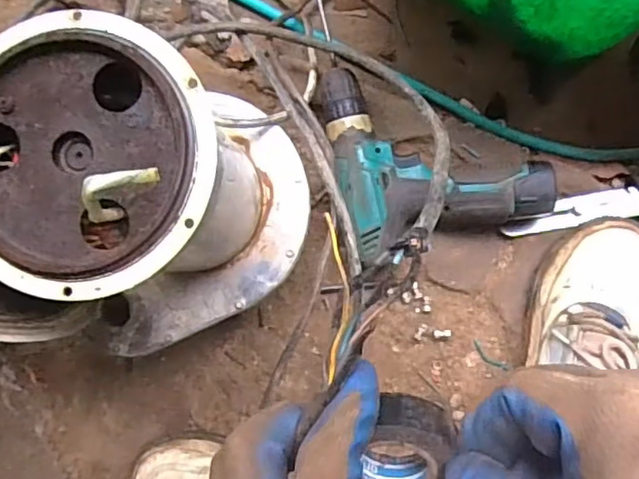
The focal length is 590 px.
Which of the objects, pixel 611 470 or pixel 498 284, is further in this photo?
pixel 498 284

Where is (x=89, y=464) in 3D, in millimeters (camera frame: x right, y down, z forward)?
(-247, 241, 638)

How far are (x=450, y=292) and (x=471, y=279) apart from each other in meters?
0.024

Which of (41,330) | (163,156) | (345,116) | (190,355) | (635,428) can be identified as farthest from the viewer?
(190,355)

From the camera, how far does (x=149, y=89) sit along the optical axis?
29.7cm

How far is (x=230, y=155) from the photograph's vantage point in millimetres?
507

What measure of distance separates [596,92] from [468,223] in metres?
0.213

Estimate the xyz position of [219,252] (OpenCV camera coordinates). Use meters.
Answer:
(-0.086, 0.012, 0.513)

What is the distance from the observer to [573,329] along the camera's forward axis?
49.2cm

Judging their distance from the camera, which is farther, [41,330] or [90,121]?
[41,330]

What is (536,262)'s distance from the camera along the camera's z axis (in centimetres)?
57.2

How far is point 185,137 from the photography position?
0.294m

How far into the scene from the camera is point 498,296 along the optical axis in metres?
0.584

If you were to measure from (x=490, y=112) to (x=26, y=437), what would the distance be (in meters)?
0.609

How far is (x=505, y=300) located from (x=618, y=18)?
0.266 m

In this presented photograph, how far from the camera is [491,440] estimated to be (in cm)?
24.0

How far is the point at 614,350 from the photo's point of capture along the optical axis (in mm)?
473

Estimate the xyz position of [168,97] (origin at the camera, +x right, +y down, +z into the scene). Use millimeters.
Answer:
(-74, -70, 292)

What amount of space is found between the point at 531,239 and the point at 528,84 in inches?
7.06

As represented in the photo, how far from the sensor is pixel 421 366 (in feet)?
1.973

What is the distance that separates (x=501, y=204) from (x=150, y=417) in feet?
1.377

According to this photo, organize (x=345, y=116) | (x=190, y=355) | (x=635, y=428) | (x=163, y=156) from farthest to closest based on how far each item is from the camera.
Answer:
(x=190, y=355), (x=345, y=116), (x=163, y=156), (x=635, y=428)

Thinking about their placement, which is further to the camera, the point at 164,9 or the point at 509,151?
the point at 164,9
